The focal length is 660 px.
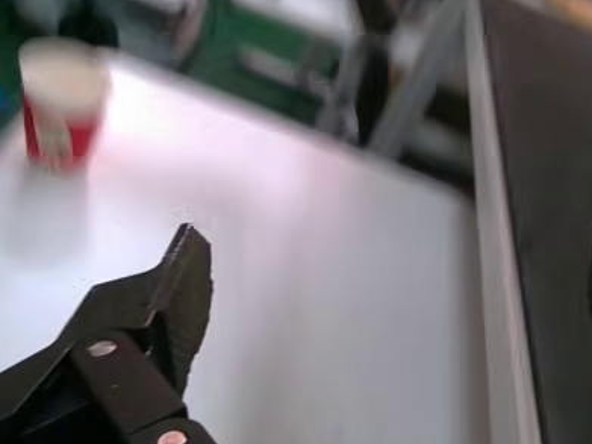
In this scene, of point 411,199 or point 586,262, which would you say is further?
point 411,199

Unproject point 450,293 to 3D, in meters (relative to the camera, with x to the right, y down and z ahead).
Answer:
(0.161, 0.074, 0.674)

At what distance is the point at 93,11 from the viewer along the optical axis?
1974mm

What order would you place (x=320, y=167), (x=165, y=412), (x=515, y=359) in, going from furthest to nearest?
(x=320, y=167), (x=515, y=359), (x=165, y=412)

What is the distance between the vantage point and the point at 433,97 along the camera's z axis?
103.0cm

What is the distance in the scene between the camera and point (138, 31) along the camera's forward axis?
6.604 ft

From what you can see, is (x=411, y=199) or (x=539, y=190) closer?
(x=539, y=190)

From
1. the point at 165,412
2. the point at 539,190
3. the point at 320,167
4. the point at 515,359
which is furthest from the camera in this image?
the point at 320,167

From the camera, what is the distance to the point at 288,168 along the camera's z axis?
0.74m

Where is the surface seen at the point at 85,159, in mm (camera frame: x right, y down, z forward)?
(-197, -59, 642)

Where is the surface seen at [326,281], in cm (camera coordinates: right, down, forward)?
(3.0, 5.7, 63.6)

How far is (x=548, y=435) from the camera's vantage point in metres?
0.31

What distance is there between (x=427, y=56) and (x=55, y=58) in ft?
1.75

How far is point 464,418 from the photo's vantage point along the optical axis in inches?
22.29

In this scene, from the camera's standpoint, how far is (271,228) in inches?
26.24

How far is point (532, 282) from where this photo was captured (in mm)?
390

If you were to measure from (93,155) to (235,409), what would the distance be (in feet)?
0.97

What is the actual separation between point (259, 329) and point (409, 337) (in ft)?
0.48

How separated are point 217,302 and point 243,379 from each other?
77 millimetres

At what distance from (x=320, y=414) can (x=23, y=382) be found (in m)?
0.45

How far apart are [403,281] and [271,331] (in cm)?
16.3

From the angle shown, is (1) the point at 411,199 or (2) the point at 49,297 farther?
(1) the point at 411,199

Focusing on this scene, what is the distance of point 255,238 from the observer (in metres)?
0.65
